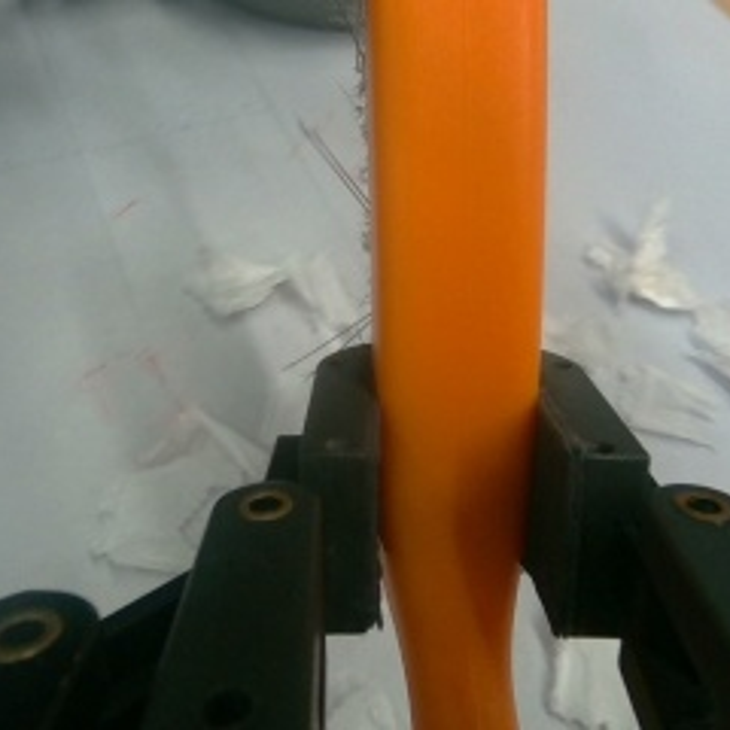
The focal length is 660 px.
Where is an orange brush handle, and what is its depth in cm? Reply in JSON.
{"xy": [454, 53], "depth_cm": 7.6}
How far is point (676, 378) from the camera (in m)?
0.26
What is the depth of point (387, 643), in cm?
20.2
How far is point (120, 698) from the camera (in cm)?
6.2
